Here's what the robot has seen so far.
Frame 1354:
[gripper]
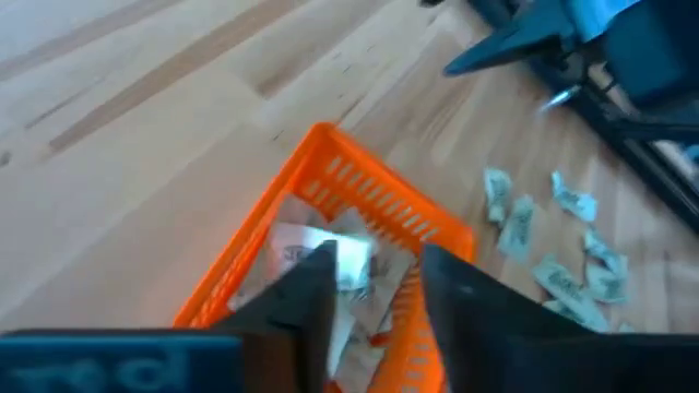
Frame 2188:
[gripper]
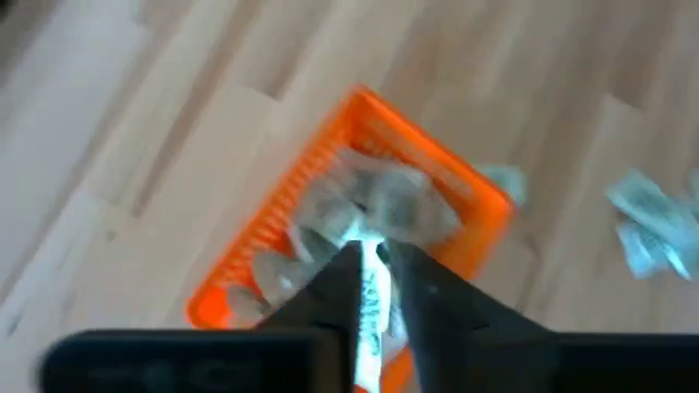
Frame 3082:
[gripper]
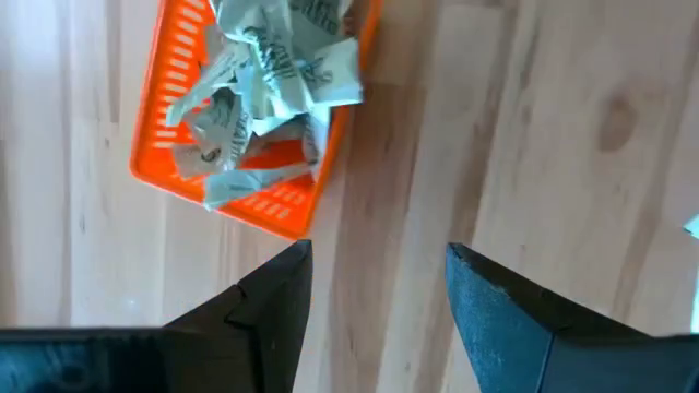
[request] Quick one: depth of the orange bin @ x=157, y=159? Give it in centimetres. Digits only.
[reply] 21.2
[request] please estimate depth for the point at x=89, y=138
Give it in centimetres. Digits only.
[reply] 27.5
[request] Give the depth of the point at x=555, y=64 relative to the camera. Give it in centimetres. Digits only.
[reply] 20.2
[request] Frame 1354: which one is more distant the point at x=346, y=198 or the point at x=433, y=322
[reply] point at x=346, y=198
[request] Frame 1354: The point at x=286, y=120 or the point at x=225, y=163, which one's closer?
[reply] point at x=225, y=163
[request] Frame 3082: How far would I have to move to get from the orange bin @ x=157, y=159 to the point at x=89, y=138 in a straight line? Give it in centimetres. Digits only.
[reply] 11.2
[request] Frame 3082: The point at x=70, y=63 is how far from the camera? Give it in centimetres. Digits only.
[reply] 26.8
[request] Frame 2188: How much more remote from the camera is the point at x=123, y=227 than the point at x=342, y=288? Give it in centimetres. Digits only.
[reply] 15.0
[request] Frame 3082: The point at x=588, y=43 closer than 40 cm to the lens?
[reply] Yes.
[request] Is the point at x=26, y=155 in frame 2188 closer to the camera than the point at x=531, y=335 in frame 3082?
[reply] No.
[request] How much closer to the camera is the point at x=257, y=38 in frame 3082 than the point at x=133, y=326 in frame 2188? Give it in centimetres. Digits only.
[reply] 4.4
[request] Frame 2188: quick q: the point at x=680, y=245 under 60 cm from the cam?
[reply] Yes.
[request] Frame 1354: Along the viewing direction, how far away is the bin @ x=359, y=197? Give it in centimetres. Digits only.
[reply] 20.6
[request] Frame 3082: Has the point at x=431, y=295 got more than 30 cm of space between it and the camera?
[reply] No.
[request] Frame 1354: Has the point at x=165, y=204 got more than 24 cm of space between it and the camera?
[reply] No.
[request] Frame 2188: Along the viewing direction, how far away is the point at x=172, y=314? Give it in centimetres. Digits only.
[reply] 22.2
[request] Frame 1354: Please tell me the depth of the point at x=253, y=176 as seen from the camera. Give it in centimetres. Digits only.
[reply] 21.4
